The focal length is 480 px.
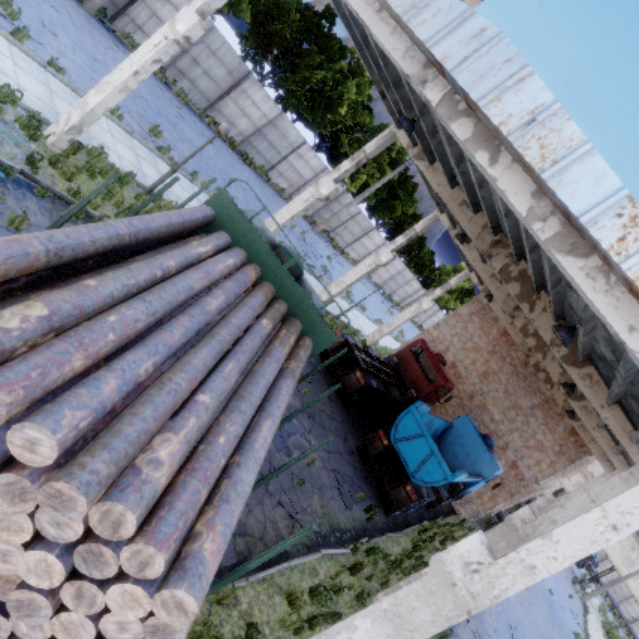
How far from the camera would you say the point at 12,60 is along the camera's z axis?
46.1 feet

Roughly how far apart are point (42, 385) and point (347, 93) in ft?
116

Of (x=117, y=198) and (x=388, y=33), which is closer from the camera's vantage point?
(x=388, y=33)

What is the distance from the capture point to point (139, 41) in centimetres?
2457

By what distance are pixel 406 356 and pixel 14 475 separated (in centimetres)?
2227

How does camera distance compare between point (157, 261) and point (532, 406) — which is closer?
point (157, 261)

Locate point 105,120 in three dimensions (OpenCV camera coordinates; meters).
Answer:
(-6.80, -6.44, 16.82)

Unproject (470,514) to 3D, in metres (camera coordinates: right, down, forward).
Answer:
(8.11, 10.36, 24.29)

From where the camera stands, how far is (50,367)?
3.66 meters

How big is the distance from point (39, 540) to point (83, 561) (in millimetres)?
324

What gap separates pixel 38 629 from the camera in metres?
3.80

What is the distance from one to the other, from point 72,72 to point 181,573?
17.9 metres

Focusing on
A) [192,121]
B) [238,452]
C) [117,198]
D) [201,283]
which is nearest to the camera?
[238,452]

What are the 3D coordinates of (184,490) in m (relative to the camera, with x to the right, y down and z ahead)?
(-1.08, 1.41, 4.05)

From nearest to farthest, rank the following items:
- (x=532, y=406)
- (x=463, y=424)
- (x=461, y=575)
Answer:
(x=461, y=575), (x=463, y=424), (x=532, y=406)

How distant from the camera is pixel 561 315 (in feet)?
39.1

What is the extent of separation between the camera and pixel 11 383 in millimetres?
3331

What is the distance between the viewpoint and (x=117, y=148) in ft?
53.3

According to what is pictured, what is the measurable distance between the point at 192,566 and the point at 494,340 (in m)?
25.3

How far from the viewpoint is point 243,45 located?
94.9 ft

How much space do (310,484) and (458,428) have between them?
983 cm

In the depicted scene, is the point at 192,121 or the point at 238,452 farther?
the point at 192,121

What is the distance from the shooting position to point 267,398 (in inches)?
249
